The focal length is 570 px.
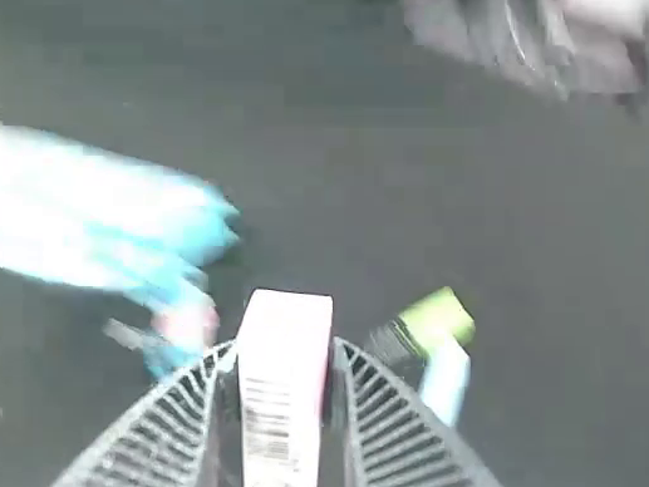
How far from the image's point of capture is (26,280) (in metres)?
0.321

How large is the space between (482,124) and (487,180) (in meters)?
0.047

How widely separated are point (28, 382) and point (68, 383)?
0.020 meters

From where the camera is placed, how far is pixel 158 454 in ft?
0.294

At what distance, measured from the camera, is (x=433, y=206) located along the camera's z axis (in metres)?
0.378

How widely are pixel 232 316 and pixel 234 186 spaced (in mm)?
89

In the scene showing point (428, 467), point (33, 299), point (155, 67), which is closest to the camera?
point (428, 467)

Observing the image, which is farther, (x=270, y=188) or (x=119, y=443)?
(x=270, y=188)

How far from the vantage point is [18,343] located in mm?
304

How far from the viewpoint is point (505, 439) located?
12.25 inches

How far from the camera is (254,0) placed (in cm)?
44.5

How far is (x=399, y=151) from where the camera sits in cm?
39.5

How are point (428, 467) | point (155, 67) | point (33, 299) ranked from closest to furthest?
1. point (428, 467)
2. point (33, 299)
3. point (155, 67)

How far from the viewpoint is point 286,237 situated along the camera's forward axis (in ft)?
1.161

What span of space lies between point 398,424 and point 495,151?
33.9 cm

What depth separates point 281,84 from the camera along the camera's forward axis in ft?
1.344

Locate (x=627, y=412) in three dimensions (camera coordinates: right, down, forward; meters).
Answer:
(0.173, 0.097, 0.327)

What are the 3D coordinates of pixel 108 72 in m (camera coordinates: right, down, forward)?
(-0.149, -0.118, 0.396)

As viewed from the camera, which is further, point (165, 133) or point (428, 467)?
point (165, 133)

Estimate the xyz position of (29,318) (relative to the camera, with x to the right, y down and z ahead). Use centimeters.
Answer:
(-16.2, 4.1, 31.1)

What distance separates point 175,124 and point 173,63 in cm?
5.5

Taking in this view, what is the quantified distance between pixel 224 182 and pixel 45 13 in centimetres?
19.3
